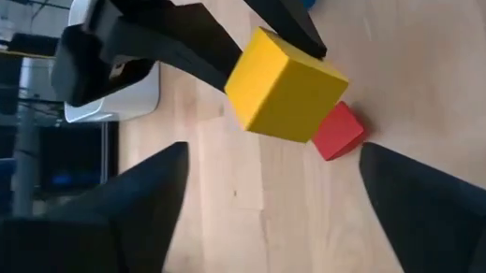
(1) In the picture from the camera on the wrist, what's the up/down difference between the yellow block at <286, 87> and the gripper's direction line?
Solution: 2.8 cm up
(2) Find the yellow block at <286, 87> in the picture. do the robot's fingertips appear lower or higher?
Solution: lower
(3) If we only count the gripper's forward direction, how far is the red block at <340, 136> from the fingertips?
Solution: 10.5 cm
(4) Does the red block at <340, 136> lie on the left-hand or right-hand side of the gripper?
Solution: right
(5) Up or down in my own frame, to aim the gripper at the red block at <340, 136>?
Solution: down
